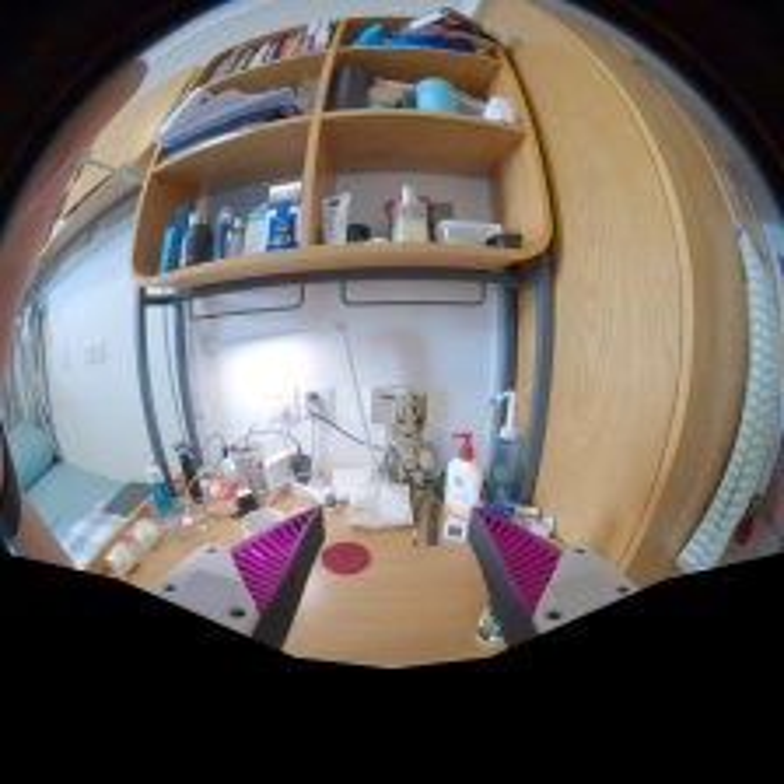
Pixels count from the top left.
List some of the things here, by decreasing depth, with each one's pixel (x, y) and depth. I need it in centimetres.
- robot figurine: [411, 460]; 66.8 cm
- blue pump bottle: [505, 467]; 64.4 cm
- white plastic container: [463, 484]; 56.1 cm
- blue cylindrical container: [159, 488]; 50.3 cm
- red round coaster: [344, 558]; 49.4 cm
- white cup: [253, 523]; 47.7 cm
- wooden shelf: [365, 253]; 45.4 cm
- wooden shelf: [383, 138]; 44.7 cm
- white plastic container: [453, 232]; 43.8 cm
- white plastic container: [411, 215]; 43.6 cm

